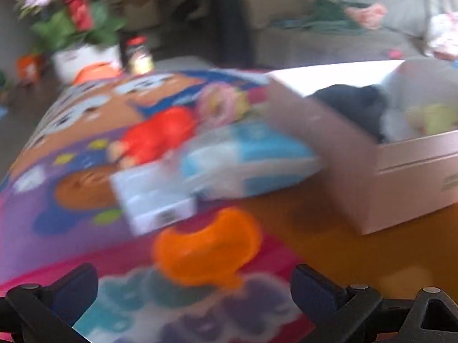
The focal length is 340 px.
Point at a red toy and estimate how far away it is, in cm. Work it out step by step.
Pixel: (145, 141)
Opposite edges: (111, 160), (194, 117)
Size in the image = √((194 - 111)² + (160 - 117)²) = 93 px
Actual size ≈ 9.1 cm
Depth = focal length × actual size / size in the image = 340 × 9.1 / 93 = 33.3 cm
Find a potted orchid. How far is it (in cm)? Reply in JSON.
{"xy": [77, 28], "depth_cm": 108.9}
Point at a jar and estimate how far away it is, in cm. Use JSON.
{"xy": [140, 62], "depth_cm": 123.4}
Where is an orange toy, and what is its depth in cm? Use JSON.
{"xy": [209, 255], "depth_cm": 19.0}
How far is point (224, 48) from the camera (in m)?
2.178
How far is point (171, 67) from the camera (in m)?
1.267
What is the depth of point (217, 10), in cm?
210.0
